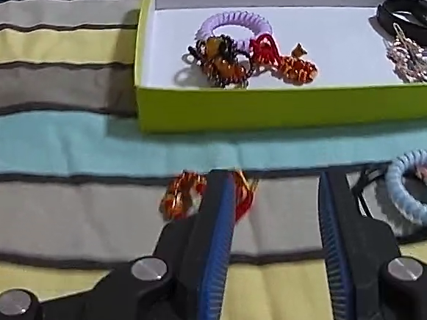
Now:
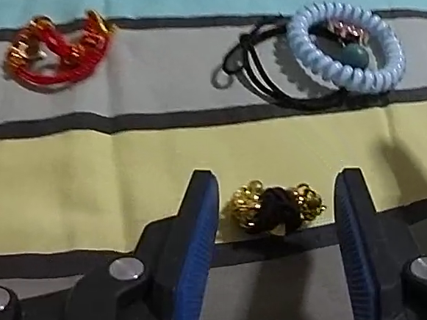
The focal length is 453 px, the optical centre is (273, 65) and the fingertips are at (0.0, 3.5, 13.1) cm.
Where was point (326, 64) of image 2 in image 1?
[417, 208]
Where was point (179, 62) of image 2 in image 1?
[304, 208]
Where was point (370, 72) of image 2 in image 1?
out of view
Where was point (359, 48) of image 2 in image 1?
out of view
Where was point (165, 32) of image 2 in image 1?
[291, 182]
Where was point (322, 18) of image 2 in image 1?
[411, 165]
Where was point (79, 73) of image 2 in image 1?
[230, 220]
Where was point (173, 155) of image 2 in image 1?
[307, 282]
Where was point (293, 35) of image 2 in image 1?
[391, 184]
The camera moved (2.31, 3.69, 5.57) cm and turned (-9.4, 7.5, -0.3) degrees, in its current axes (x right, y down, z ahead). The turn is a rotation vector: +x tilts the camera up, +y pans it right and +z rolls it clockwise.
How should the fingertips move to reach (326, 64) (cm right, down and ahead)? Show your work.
In image 1: (417, 208)
Lens distortion: too large to triangulate
Estimated depth: about 17.6 cm
Right of the camera = (x - centre x) * depth / focal length = (326 - 273) * 17.6 / 453 = 2.1 cm
Down from the camera = (y - centre y) * depth / focal length = (64 - 65) * 17.6 / 453 = 0.0 cm
From the fingertips = (right, down, depth) - fingertips = (2.1, 0.0, 17.6) - (0.0, 3.5, 13.1) = (2.1, -3.5, 4.5) cm
If I closed now, would that point be between the fingertips? no
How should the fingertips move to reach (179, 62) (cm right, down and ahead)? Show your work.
In image 1: (304, 208)
Lens distortion: too large to triangulate
Estimated depth: about 17.7 cm
Right of the camera = (x - centre x) * depth / focal length = (179 - 273) * 17.7 / 453 = -3.7 cm
Down from the camera = (y - centre y) * depth / focal length = (62 - 65) * 17.7 / 453 = -0.1 cm
From the fingertips = (right, down, depth) - fingertips = (-3.7, -0.1, 17.7) - (0.0, 3.5, 13.1) = (-3.7, -3.6, 4.6) cm
If I closed now, would that point be between the fingertips? no
